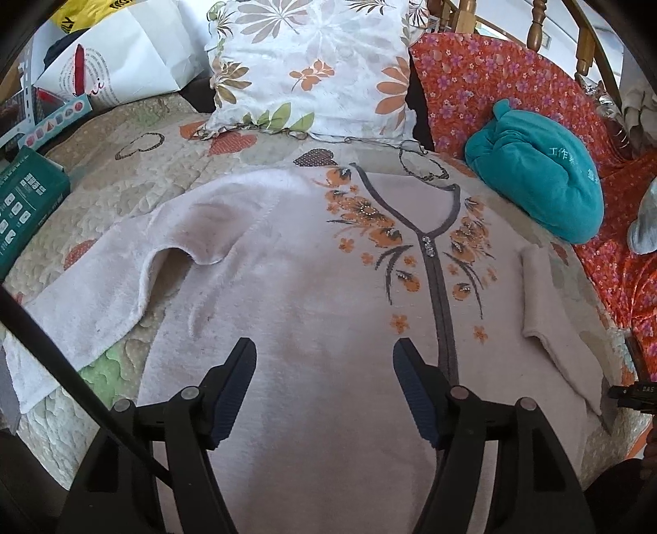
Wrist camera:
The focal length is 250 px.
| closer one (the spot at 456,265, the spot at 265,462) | The spot at 265,462 |
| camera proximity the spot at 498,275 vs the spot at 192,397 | The spot at 192,397 |
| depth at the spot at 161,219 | 241mm |
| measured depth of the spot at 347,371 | 165mm |
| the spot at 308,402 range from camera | 150mm |
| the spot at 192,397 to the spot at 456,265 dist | 262mm |
